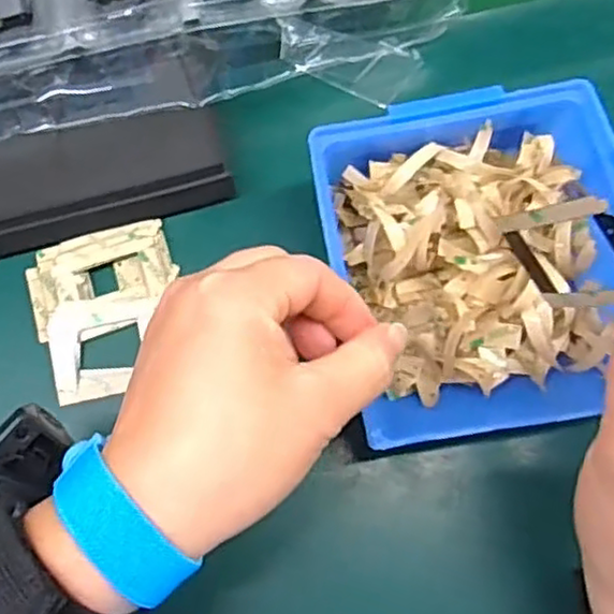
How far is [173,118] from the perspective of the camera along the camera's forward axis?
1.134ft

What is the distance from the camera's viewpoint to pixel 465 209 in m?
0.307

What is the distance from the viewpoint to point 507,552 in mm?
325

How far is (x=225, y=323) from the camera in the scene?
0.222m

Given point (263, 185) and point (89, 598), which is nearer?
point (89, 598)

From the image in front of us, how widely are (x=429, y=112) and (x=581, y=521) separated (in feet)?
0.548

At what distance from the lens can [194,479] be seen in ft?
0.694

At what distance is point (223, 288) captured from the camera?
0.230 m

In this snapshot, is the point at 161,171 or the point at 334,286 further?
the point at 161,171

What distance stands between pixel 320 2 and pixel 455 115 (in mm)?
94

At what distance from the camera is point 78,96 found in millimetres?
339

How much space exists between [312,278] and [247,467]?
6.9 cm

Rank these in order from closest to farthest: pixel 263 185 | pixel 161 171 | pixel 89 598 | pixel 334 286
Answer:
pixel 89 598 < pixel 334 286 < pixel 161 171 < pixel 263 185

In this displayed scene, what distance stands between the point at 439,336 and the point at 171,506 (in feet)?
0.477

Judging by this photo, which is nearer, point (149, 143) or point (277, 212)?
point (149, 143)

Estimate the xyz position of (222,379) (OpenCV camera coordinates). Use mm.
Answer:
(-26, 21, 217)

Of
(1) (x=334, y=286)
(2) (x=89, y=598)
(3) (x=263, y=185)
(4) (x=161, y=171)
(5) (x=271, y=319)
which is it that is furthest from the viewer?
(3) (x=263, y=185)

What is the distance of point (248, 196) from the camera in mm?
373

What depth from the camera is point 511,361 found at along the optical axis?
319mm

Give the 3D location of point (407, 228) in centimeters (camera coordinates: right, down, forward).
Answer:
(4.2, -3.4, 31.2)

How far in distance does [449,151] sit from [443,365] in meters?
0.091

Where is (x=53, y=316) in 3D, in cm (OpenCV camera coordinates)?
(-12.5, 0.5, 34.6)

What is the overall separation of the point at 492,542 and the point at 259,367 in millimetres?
160
